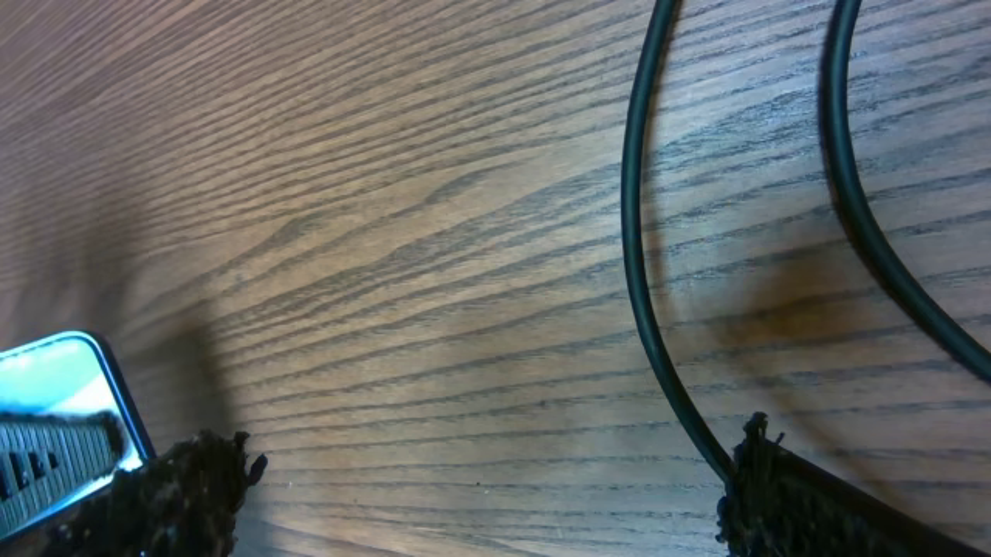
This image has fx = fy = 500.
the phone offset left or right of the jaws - left 15.5 centimeters
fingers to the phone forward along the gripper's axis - 7.5 centimeters
